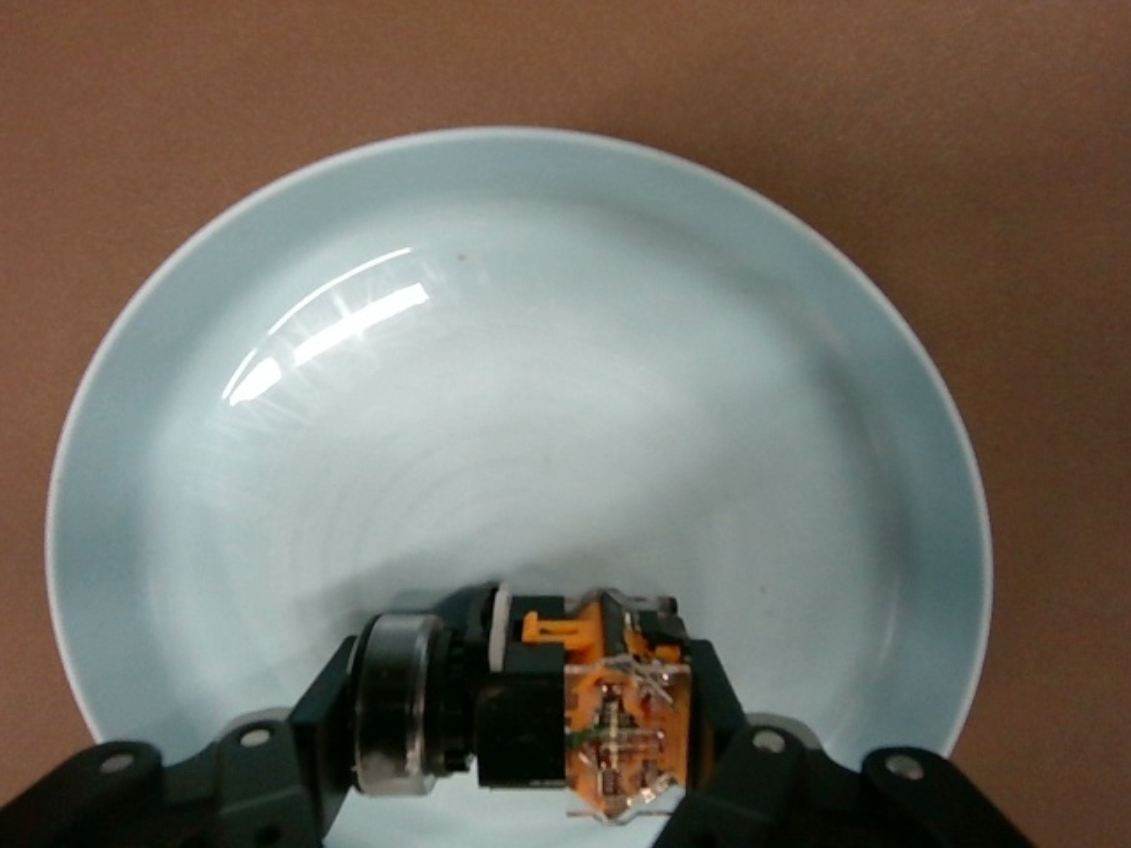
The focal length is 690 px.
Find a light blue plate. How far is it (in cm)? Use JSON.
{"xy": [536, 357], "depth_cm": 13.8}
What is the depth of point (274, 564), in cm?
15.1
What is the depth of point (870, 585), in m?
0.14
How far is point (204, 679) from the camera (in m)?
0.16
